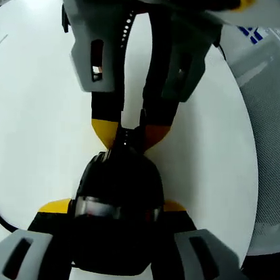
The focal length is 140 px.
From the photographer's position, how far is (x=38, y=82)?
0.146 m

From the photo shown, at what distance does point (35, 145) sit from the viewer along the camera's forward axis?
123 mm

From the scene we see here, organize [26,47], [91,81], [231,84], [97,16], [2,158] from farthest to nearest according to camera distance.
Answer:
[231,84], [26,47], [2,158], [91,81], [97,16]

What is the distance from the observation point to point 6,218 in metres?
0.087

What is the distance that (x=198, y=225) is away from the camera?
14.0 cm

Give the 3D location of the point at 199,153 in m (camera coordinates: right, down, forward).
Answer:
(0.076, 0.017, 0.169)

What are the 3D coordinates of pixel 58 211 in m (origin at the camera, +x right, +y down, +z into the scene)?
(-0.050, 0.047, 0.073)

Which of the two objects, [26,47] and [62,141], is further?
[26,47]

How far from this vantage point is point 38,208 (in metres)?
0.104

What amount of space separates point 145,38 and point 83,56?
0.730 feet

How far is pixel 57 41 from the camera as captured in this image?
179mm

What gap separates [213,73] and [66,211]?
12.38 inches

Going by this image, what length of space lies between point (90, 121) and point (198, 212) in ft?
0.540

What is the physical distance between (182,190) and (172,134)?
65 mm

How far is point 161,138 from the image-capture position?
0.118 meters

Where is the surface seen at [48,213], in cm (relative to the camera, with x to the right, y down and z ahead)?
(-5.5, 4.8, 6.8)

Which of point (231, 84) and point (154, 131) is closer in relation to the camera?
point (154, 131)

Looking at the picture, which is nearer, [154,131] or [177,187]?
[154,131]

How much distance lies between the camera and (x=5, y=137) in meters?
0.114

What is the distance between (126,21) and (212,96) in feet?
0.664

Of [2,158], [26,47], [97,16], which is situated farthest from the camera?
[26,47]

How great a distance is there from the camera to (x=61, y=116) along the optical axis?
0.141 meters
